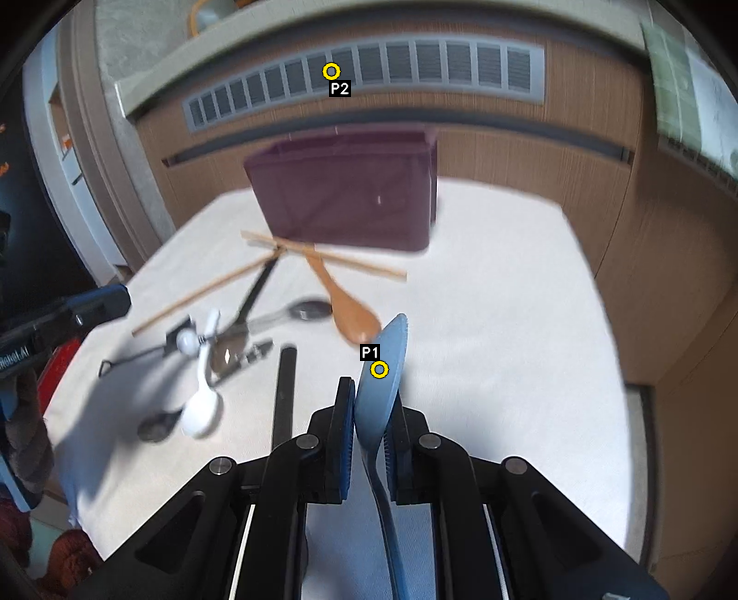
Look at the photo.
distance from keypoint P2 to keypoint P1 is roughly 15.6in
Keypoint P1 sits 4.1in from the camera.
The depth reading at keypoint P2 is 11.1in.
